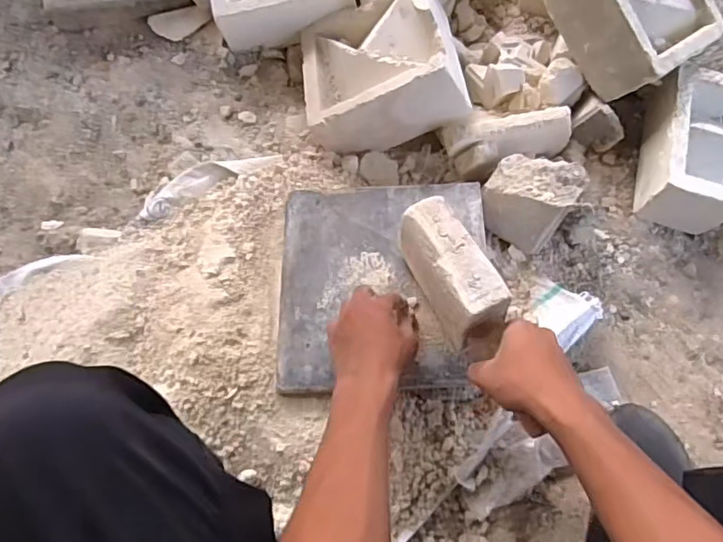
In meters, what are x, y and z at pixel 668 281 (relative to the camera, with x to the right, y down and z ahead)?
(0.410, 0.014, 0.745)

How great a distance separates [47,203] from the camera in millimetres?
802

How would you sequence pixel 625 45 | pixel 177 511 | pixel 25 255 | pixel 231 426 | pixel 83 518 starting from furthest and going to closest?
pixel 25 255, pixel 625 45, pixel 231 426, pixel 177 511, pixel 83 518

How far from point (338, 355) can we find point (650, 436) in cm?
36.9

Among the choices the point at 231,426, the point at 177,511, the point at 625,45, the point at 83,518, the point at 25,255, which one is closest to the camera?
the point at 83,518

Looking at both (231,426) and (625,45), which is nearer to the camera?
(231,426)

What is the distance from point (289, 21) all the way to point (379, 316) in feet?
1.577

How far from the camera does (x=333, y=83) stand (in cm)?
80.4

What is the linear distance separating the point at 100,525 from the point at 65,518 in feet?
0.058

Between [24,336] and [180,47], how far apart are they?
462 millimetres

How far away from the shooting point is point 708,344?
2.329ft

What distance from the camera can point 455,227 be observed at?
58.0 cm

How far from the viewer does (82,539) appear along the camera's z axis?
304mm

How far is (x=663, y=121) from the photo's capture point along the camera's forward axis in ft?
2.439

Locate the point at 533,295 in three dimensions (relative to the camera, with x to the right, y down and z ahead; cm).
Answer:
(22.4, 3.1, 73.6)

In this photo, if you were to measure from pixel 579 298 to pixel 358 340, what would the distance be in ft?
1.031

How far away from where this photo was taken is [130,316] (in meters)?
0.692

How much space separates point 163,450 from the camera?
35.5cm

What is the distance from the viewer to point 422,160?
0.794 m

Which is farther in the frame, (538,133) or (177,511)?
(538,133)

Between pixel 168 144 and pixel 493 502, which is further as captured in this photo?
pixel 168 144

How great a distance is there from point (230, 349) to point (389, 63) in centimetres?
40.5

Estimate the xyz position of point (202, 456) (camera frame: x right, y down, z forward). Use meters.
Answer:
(-0.098, 0.114, 0.378)
